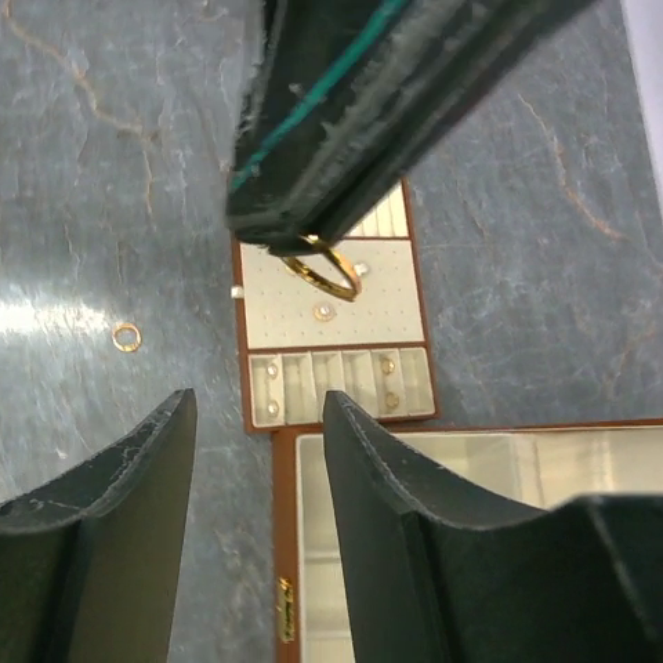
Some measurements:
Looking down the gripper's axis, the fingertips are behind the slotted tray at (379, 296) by 227 mm.
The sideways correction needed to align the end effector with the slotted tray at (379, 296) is 96 mm right.
